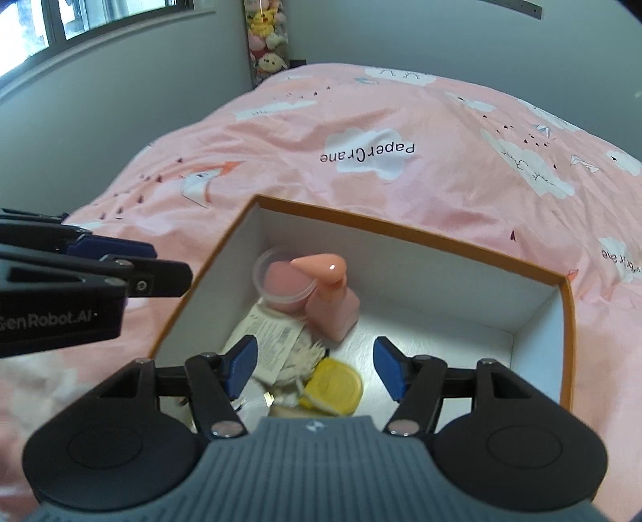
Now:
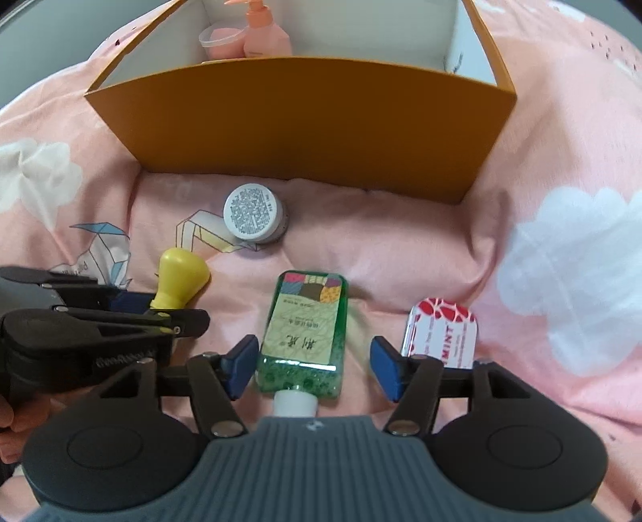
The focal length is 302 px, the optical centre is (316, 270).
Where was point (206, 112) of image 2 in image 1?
hidden
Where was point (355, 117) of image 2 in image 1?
out of view
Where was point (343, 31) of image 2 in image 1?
[421, 296]
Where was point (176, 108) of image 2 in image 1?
hidden
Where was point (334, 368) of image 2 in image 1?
out of view
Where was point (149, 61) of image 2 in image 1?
[194, 331]
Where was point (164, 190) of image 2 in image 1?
hidden
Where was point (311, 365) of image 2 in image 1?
out of view
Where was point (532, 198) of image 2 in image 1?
out of view
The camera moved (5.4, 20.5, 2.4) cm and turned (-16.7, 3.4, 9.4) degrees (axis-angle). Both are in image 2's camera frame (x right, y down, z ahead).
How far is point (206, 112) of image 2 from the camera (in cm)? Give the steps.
Same point in image 1: hidden, so can't triangulate
Depth by eye ≈ 17.2 cm
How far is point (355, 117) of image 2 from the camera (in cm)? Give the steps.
Same point in image 1: out of view, so can't triangulate
Depth by eye ≈ 15.9 cm
